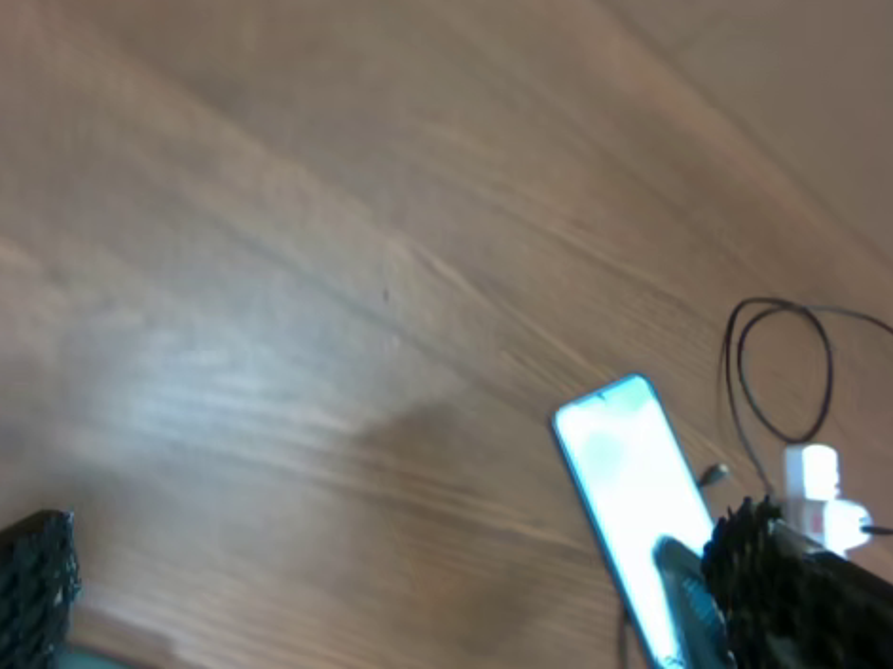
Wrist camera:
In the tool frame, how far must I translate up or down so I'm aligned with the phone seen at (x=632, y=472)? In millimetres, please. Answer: down: 150 mm
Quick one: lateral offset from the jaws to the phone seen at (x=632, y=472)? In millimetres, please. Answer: right: 141 mm
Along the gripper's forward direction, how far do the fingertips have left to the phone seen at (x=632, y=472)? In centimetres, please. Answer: 20.1 cm
